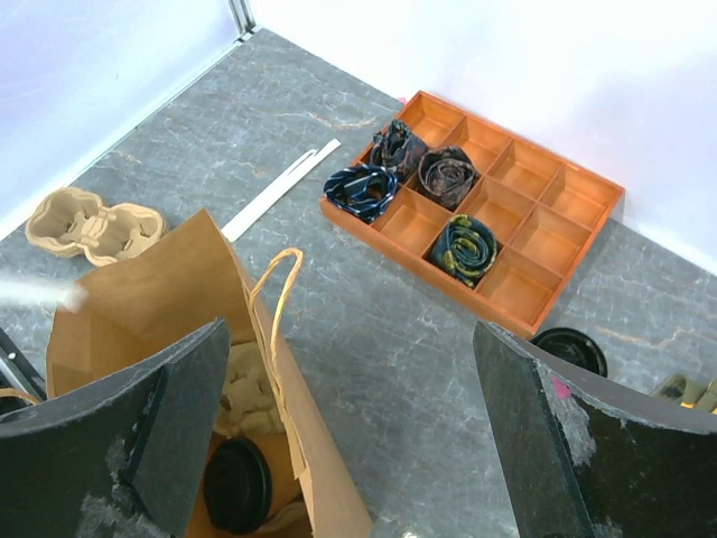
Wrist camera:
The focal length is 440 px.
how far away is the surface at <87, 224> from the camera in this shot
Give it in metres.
Somewhere near 0.642 metres.
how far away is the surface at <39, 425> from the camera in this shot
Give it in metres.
Somewhere near 0.067 metres.
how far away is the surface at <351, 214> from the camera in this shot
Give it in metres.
Somewhere near 0.629 metres.
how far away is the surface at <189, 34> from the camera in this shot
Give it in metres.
Somewhere near 0.848 metres.
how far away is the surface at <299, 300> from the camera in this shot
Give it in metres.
Somewhere near 0.629 metres.
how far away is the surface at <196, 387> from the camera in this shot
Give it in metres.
Somewhere near 0.119 metres.
